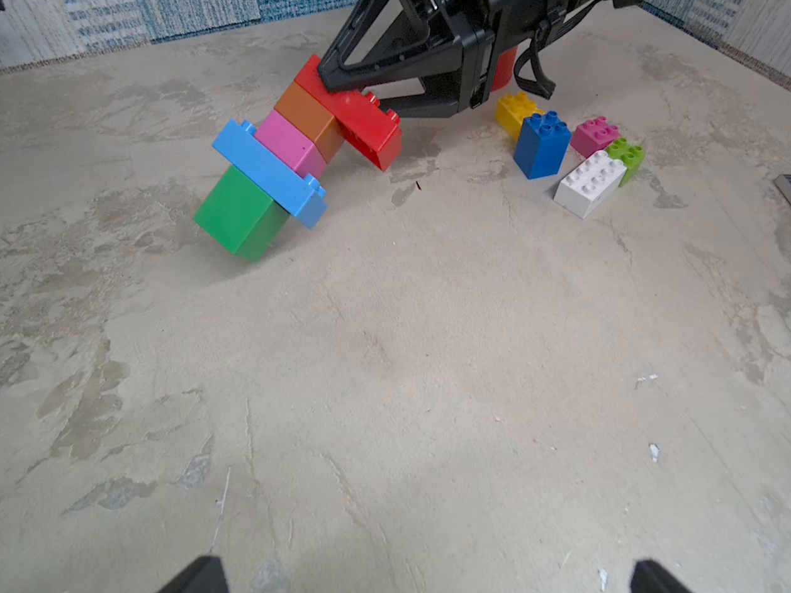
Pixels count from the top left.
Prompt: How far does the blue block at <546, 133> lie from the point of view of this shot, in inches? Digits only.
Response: 13.9

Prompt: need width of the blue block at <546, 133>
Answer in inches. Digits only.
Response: 1.6

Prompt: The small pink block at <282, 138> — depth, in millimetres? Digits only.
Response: 248

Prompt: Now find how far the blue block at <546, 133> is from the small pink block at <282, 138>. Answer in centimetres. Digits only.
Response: 21.7

